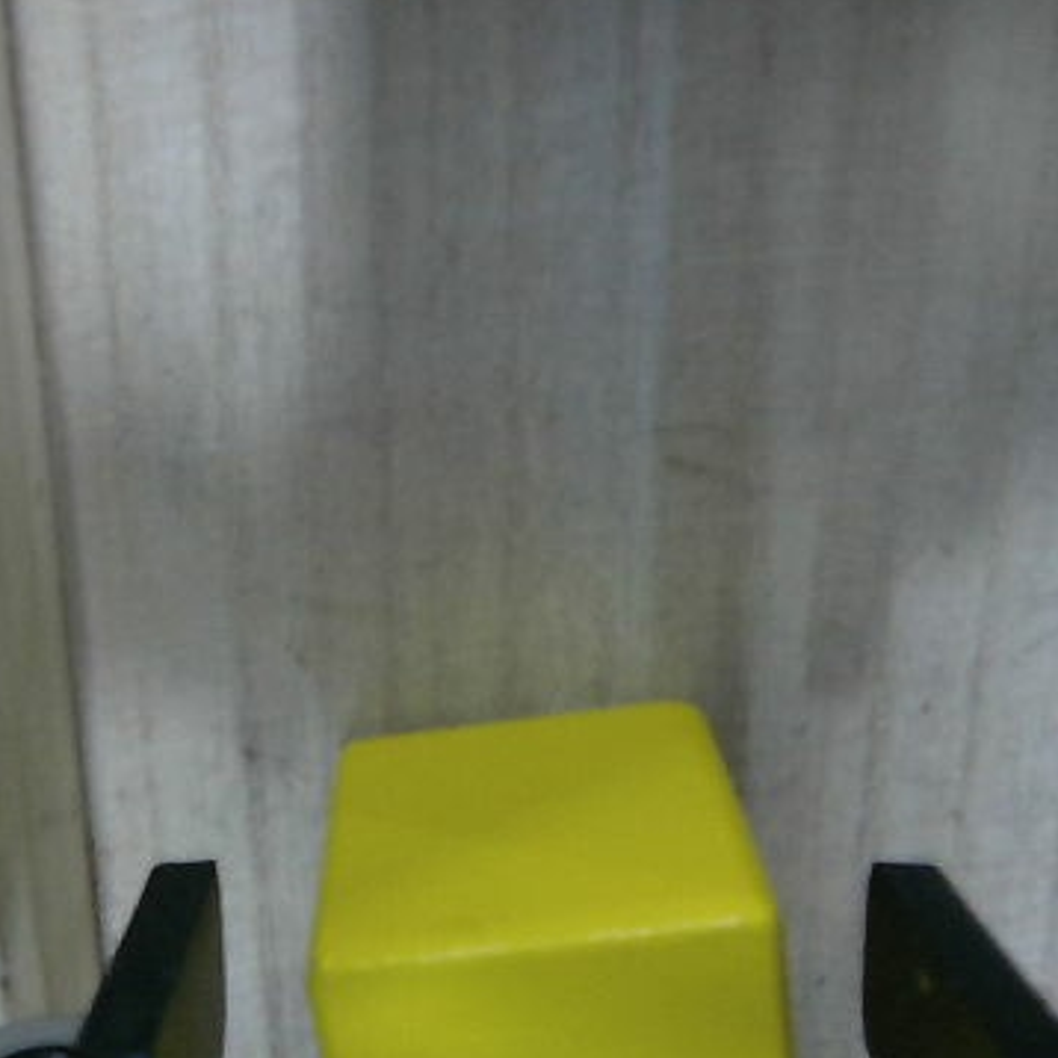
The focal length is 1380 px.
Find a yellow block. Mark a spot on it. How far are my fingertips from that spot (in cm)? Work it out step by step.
Where the fingertips would meet: pixel (522, 810), depth ≈ 15.9 cm
Yellow block: pixel (548, 988), depth ≈ 13.6 cm
Ahead = object depth − fingertip depth = 13.6 − 15.9 = -2.3 cm
Right of the fingertips ≈ 0.1 cm
Down from the fingertips ≈ 1.2 cm
Distance = √(ahead² + right² + down²) = √((-2.3)² + 0.1² + 1.2²) = 2.6 cm
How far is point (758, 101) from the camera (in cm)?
15.8
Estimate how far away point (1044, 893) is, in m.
0.19
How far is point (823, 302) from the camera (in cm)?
16.5
